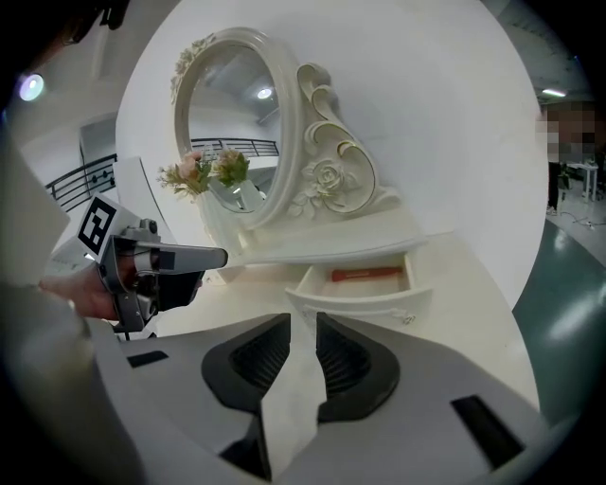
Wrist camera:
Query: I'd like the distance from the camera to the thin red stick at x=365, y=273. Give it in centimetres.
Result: 22.6
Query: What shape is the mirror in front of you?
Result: Oval
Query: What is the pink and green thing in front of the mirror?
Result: A bunch of flowers
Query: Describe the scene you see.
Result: A white dressing table with an ornate carved mirror stands in front of a white backdrop, and its small drawer is open with a reddish stick-like item inside. Flowers are by the mirror, and another gripper device with a black-and-white marker is on the left. My own dark-tipped gripper jaws are at the bottom, and a green floor is visible on the right.
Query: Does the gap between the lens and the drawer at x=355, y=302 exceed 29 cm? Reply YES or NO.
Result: NO.
